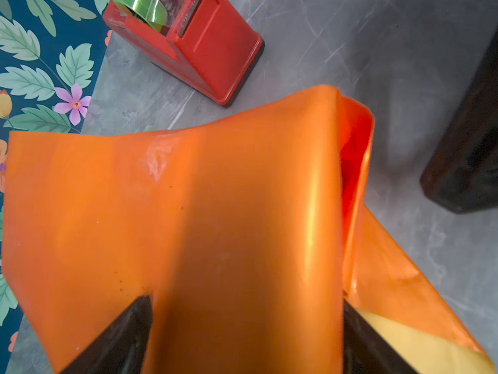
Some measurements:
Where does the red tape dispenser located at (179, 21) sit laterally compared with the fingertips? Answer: Approximately 4.0 cm left.
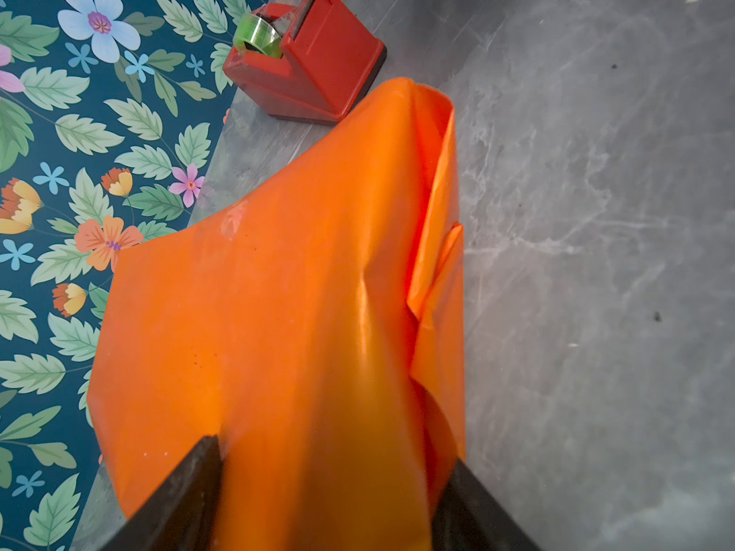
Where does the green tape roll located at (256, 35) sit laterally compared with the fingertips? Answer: Approximately 5.0 cm left.
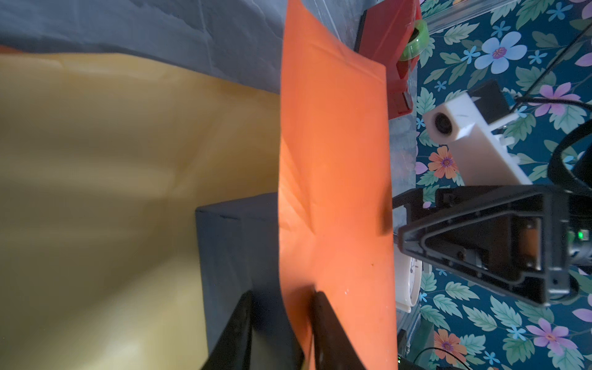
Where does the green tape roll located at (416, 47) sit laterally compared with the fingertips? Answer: Approximately 16.7 cm right.
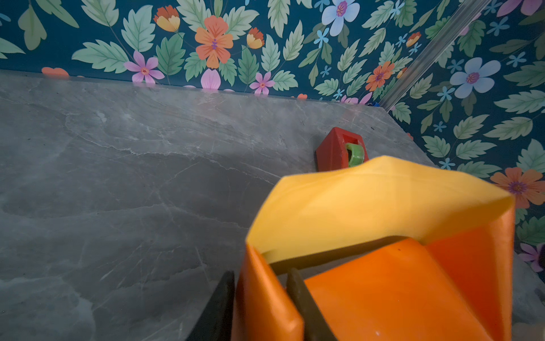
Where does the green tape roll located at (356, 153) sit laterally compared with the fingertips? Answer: Approximately 15.0 cm right.
